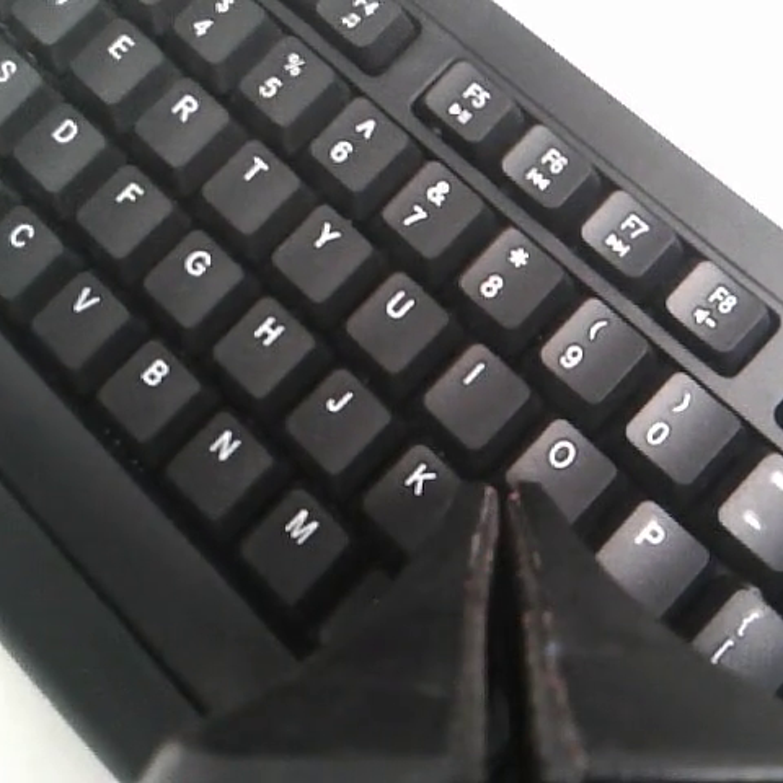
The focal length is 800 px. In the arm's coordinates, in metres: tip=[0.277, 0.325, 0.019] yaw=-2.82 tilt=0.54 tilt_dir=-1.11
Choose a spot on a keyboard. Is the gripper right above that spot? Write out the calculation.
Keyboard: pixel (320, 265)
Going straight down, the gripper lands at: (501, 578)
Error right in the image ≈ -0.033 m
Error up in the image ≈ 0.052 m
Image right, in the arm's axes = (cos(yaw), sin(yaw)) = (cos(-2.82), sin(-2.82)) = (-0.949, -0.316)
Image up, in the arm's axes = (-sin(yaw), cos(yaw)) = (0.316, -0.949)
Move = error right · image right + error up · image up = -0.033 · (-0.949, -0.316) + 0.052 · (0.316, -0.949) = (0.048, -0.039) m
New position = tip + move = (0.277, 0.325) + (0.048, -0.039) = (0.325, 0.286) m
Distance to move = √(0.048² + (-0.039)²) = 0.062 m
Lined up (within 0.02 m)? 0.062 ≥ 0.02, so no
